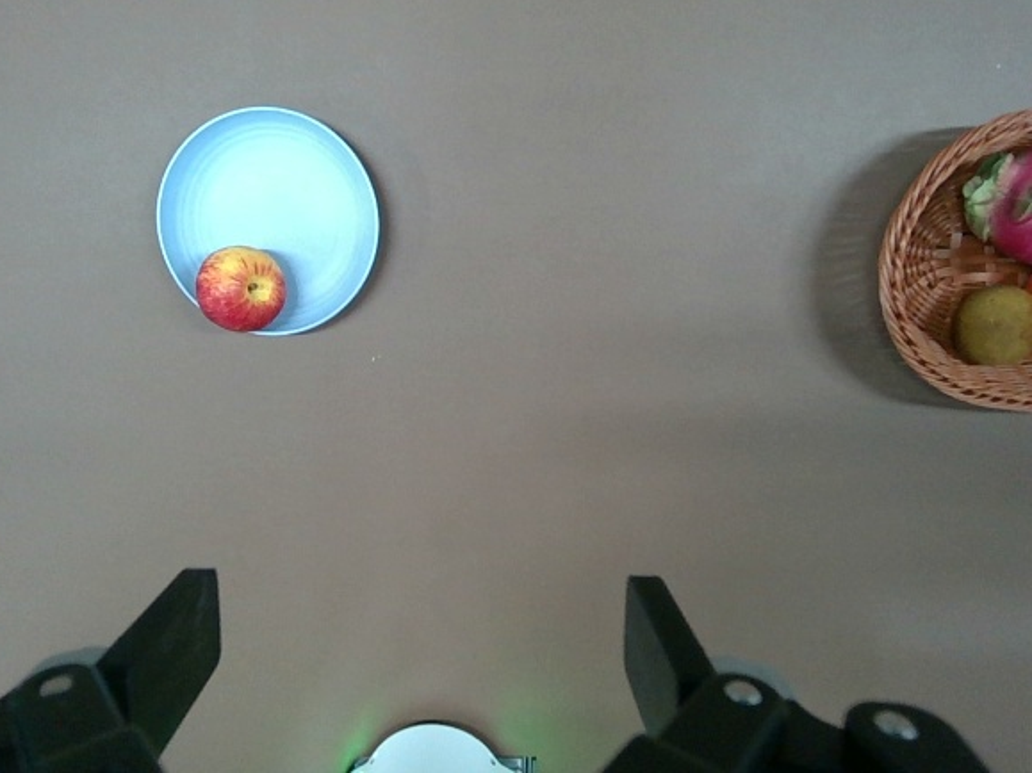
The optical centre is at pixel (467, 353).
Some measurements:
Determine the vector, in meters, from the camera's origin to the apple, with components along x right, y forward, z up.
-0.192, 0.585, 0.056

